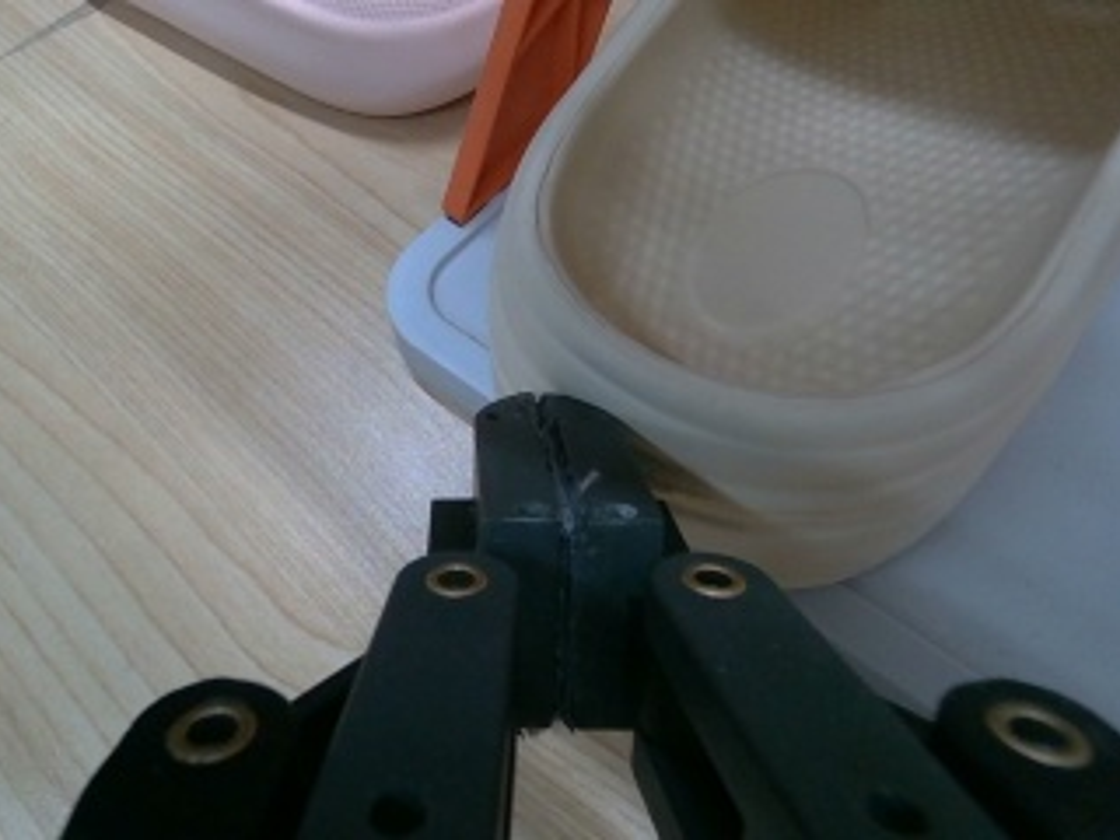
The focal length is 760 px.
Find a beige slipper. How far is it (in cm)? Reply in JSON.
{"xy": [859, 225], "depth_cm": 12.5}
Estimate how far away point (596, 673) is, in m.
0.079
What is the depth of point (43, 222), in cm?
21.3
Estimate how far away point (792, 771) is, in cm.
5.0
